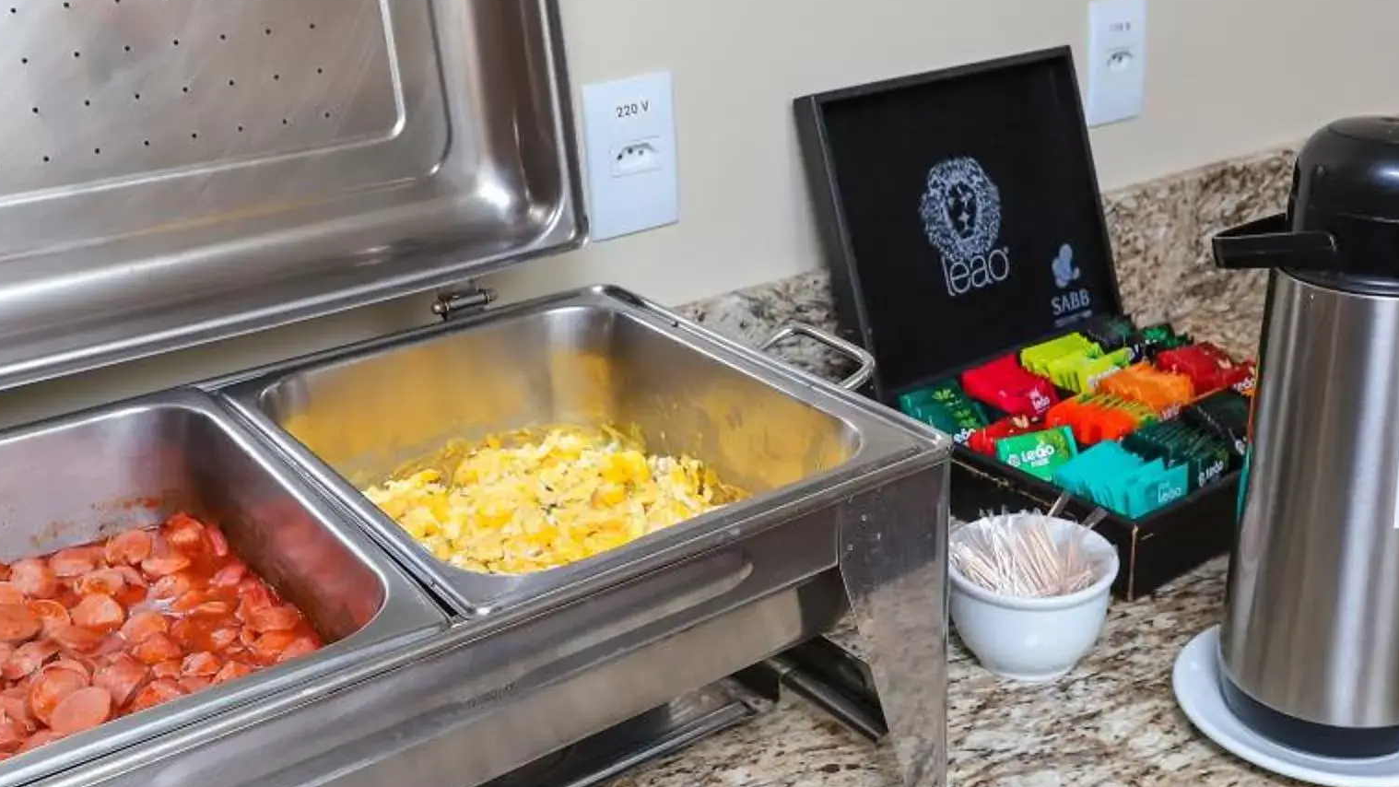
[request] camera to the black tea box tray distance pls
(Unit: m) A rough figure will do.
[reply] Around 1.20 meters.
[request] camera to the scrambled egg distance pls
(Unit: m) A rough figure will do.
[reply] Around 0.87 meters.
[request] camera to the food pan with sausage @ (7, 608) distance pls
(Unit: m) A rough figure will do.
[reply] Around 0.77 meters.
